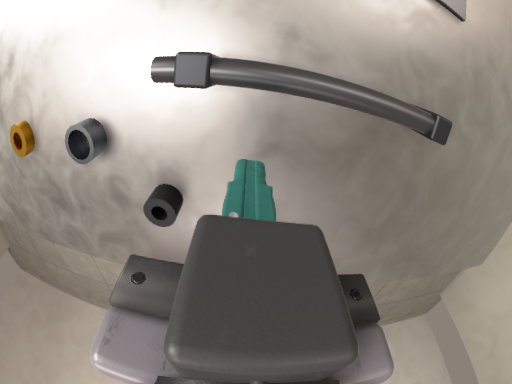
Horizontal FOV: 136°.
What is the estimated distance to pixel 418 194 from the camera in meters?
0.24

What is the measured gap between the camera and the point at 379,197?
240 mm

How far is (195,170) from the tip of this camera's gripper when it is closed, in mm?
77

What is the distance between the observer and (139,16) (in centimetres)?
13.2

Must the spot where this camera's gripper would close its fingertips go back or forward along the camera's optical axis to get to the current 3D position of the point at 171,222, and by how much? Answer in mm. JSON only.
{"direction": "forward", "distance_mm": 49}

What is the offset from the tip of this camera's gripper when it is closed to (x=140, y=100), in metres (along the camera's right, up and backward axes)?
(-0.108, 0.072, -0.009)

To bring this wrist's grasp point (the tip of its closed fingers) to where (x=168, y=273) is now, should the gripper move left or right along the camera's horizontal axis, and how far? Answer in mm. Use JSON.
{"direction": "left", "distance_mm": 21}

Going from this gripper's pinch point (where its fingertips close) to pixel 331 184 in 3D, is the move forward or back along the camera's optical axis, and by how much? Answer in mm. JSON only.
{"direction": "forward", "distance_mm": 62}

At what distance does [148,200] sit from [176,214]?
0.03m

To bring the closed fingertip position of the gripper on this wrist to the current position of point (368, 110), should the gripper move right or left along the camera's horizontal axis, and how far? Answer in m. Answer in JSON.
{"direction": "right", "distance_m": 0.088}

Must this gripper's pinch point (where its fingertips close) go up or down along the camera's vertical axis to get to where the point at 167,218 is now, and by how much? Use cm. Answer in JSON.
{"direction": "down", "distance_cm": 4.5}

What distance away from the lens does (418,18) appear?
12.5 centimetres

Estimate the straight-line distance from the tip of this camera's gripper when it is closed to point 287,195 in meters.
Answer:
0.08

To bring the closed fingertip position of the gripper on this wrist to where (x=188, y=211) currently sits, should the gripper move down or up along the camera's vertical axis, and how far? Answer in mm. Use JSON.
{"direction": "down", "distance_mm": 41}

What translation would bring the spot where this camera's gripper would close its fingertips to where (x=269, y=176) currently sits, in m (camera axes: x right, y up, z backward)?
(0.019, -0.001, -0.056)

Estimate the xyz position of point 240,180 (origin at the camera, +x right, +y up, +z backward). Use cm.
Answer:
(-0.9, 0.7, -13.2)

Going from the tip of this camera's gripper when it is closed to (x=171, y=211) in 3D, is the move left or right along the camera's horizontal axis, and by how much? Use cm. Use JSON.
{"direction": "left", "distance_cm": 8.2}

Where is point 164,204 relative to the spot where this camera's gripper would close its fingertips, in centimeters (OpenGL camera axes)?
(-8.8, -3.0, -3.7)

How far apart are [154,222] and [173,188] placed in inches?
1.71

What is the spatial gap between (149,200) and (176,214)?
0.105 feet
